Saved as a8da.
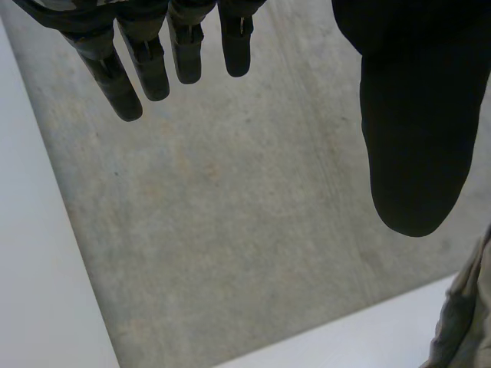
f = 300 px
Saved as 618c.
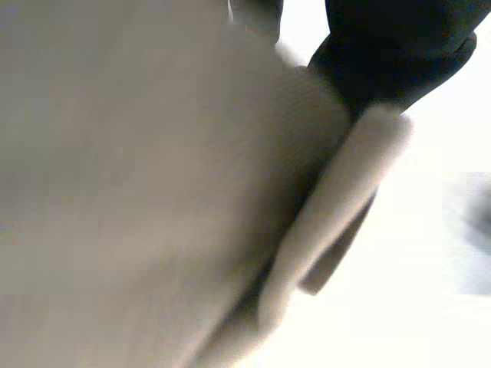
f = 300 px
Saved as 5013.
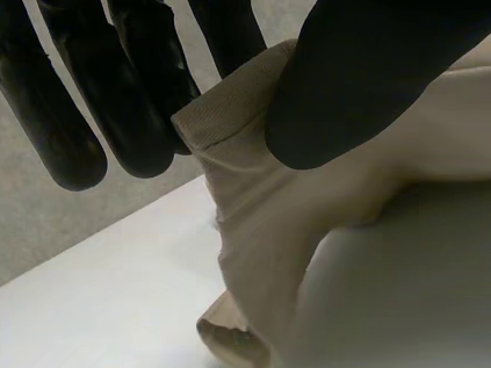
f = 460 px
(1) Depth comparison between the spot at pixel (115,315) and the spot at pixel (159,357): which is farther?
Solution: the spot at pixel (115,315)
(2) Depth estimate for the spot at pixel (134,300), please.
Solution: approx. 48.0cm
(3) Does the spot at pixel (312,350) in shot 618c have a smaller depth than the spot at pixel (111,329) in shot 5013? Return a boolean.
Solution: false
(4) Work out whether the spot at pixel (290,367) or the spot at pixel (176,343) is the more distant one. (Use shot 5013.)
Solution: the spot at pixel (176,343)
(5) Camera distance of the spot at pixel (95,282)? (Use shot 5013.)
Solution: approx. 56.2cm
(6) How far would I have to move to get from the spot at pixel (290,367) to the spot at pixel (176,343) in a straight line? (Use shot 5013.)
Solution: approx. 11.3cm
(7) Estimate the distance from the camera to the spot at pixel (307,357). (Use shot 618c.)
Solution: approx. 70.5cm
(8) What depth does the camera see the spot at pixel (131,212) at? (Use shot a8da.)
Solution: approx. 65.4cm
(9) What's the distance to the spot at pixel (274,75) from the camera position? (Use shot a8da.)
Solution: approx. 68.0cm
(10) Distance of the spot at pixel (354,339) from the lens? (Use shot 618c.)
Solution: approx. 77.1cm
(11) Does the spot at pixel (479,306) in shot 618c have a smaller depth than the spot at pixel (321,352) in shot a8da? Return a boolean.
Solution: false
